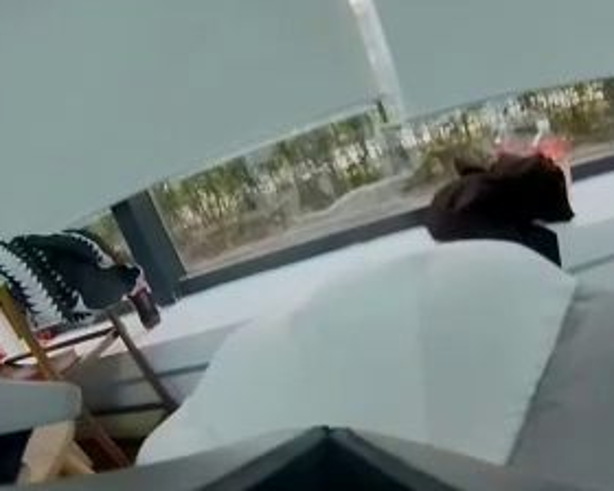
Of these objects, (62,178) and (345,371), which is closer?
(345,371)

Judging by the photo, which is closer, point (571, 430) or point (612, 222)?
point (571, 430)

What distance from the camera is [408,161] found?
94.2 centimetres

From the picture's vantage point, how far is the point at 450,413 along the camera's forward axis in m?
0.426

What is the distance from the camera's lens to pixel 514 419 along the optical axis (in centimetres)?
36.2

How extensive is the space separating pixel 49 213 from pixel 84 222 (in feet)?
0.468

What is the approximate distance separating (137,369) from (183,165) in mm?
578

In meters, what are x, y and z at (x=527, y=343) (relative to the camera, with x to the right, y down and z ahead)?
(0.296, 0.130, 0.377)

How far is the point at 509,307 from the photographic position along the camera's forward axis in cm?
40.7

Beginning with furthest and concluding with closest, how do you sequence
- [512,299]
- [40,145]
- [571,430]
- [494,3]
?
[40,145]
[494,3]
[512,299]
[571,430]

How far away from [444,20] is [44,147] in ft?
3.946

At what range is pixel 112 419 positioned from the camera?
95.9 centimetres

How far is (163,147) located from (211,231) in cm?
32.4

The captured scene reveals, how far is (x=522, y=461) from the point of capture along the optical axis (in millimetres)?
324

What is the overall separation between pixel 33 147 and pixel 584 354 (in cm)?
144.5

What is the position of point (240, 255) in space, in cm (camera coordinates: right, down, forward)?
(-21.5, 3.1, 104.9)

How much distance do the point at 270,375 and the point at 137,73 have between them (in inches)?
33.03

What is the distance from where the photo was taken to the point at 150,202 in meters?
1.042

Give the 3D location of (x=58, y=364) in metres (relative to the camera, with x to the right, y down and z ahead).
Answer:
(-0.685, 0.316, 0.759)

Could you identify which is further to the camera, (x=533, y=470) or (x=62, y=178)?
(x=62, y=178)

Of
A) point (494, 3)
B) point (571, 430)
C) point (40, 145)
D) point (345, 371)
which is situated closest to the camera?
point (571, 430)

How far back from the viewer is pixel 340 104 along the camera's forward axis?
76.0cm

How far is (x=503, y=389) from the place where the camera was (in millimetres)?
380
